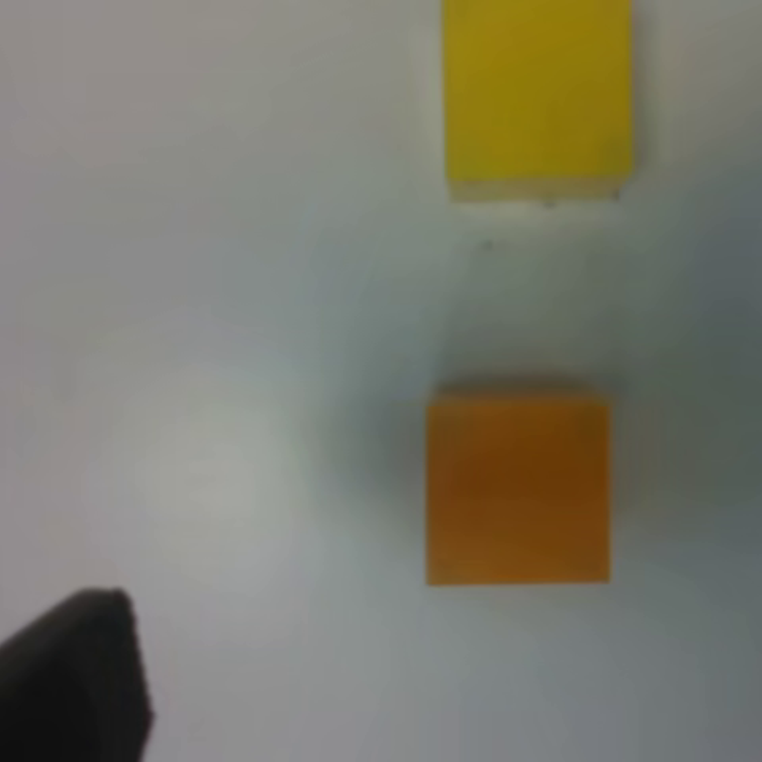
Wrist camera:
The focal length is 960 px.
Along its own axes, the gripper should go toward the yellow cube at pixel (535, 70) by 0.9 cm right and 5.6 cm up.
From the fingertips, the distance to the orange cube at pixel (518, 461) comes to 8.0 cm.
